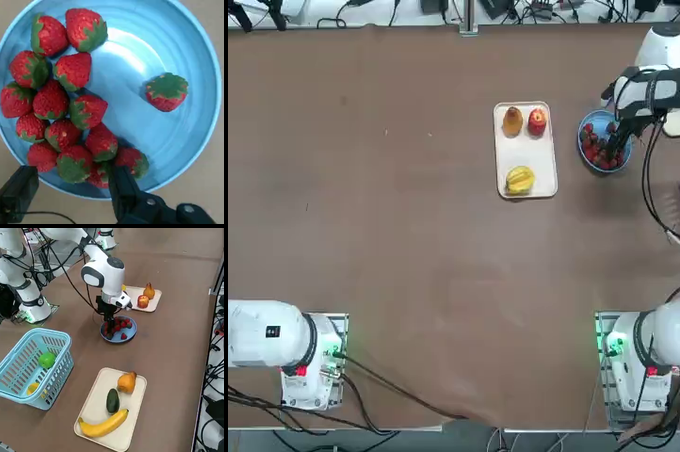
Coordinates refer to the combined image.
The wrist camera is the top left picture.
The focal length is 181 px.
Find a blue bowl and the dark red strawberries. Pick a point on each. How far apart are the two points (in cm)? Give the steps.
Blue bowl: at (197, 70), depth ≈ 14.7 cm
Dark red strawberries: at (61, 112), depth ≈ 15.9 cm
Difference across the image ≈ 11.8 cm
Depth difference = 15.9 - 14.7 = 1.2 cm
Total distance = √(difference across the image² + depth difference²) = √(11.8² + 1.2²) = 11.9 cm
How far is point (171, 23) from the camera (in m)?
0.138
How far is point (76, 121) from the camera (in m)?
0.155
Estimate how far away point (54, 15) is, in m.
0.149
